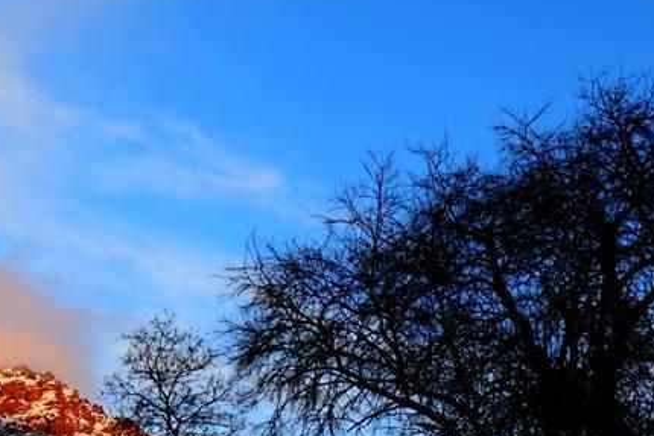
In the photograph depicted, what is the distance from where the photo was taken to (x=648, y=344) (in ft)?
43.3

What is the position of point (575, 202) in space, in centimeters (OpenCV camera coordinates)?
(304, -18, 1389)

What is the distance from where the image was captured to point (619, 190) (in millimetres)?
13938

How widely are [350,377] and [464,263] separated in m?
2.15

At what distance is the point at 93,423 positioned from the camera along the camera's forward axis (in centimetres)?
1922

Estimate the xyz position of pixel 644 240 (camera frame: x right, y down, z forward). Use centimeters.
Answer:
(381, 28, 1365)

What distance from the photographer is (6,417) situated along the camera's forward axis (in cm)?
1949

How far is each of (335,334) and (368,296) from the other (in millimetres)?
678

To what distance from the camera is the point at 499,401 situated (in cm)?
1355

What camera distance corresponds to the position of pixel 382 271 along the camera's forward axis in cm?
1461

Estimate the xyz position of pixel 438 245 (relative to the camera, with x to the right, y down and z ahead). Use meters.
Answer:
(1.41, 0.35, 14.32)

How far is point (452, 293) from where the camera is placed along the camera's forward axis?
14142 mm

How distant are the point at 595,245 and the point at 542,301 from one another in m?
0.95

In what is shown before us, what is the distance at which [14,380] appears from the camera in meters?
21.2

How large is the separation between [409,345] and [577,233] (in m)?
2.53

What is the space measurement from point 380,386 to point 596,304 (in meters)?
2.96

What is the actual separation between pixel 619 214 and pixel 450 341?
2.55 metres

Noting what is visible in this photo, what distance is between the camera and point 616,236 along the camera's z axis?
1376cm
